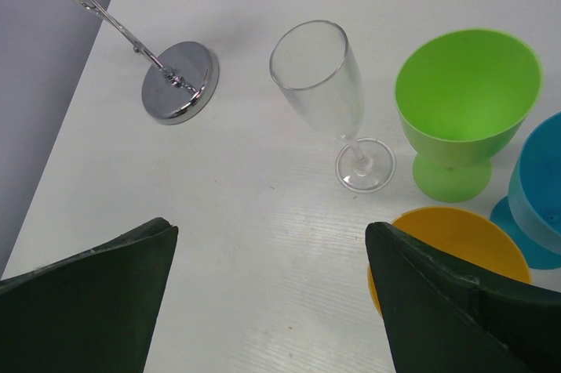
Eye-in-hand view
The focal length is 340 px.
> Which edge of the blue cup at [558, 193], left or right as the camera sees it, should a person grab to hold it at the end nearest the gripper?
Left
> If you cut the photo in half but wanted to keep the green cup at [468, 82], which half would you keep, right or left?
Right
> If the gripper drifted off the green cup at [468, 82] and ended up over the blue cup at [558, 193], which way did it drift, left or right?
Right
